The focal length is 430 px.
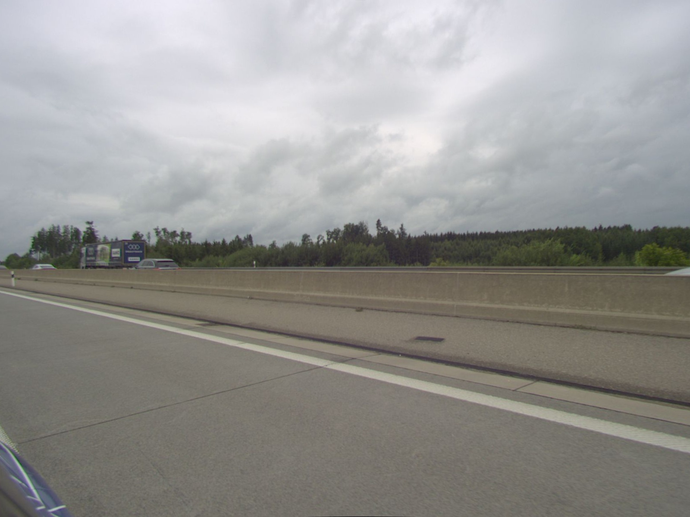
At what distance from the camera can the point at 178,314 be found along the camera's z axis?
1276 centimetres

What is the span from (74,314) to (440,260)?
2851 cm

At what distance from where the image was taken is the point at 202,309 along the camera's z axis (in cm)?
1327

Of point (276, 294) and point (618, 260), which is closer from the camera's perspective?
point (276, 294)

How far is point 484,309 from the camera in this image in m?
8.15

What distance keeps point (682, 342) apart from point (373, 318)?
548cm

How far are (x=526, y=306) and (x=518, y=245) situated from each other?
46.4m

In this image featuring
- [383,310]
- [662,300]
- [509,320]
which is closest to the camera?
[662,300]

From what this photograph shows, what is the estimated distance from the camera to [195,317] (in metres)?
12.0

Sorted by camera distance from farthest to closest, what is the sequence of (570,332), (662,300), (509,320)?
(509,320) → (570,332) → (662,300)

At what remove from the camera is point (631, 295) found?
6.52 meters

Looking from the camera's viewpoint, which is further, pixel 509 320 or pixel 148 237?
pixel 148 237

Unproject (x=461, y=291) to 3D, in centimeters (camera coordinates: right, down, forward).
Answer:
(234, 65, 857)

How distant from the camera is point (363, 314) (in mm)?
9808

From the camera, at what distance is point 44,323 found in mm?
11559

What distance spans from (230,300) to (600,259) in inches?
1745

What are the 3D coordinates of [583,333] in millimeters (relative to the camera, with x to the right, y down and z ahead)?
(3743, 1149, 6598)

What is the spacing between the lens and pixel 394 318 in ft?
30.1

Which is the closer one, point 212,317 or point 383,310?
point 383,310

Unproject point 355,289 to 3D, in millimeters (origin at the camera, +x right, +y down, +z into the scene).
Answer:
(257, 742, 10676)

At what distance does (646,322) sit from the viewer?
630cm

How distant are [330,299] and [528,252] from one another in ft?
136

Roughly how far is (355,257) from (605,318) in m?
59.1
